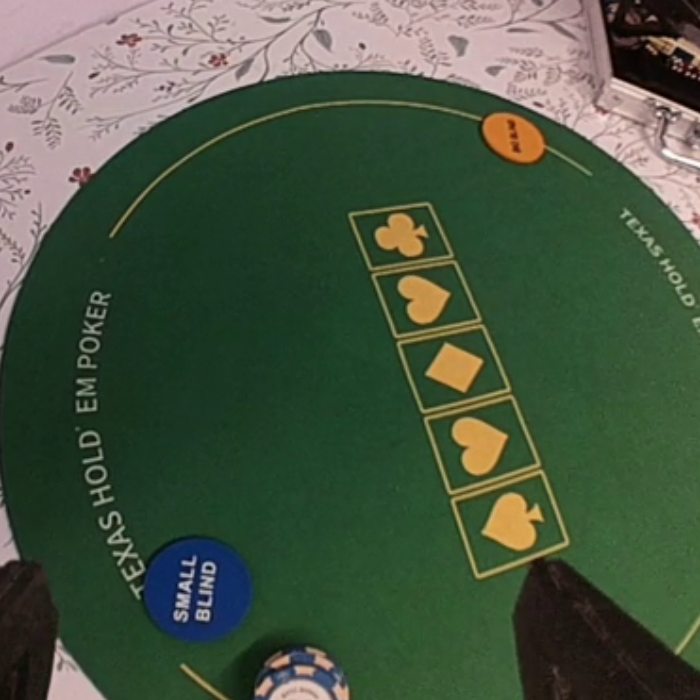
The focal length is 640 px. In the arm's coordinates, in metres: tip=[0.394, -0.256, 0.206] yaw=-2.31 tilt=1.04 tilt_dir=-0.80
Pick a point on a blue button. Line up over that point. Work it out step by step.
Blue button: at (199, 583)
Going straight down, the gripper lands at: (242, 637)
Offset right in the picture ≈ -0.019 m
Offset up in the picture ≈ 0.024 m
Picture right, in the arm's axes = (cos(yaw), sin(yaw)) = (cos(-2.31), sin(-2.31)) = (-0.674, -0.739)
Picture up, in the arm's axes = (-sin(yaw), cos(yaw)) = (0.739, -0.674)
Move = offset right × picture right + offset up × picture up = -0.019 × (-0.674, -0.739) + 0.024 × (0.739, -0.674) = (0.031, -0.002) m
New position = tip + move = (0.394, -0.256) + (0.031, -0.002) = (0.425, -0.258) m
Distance to move = √(0.031² + (-0.002)²) = 0.031 m
Already lined up (within 0.02 m)? 0.031 ≥ 0.02, so no
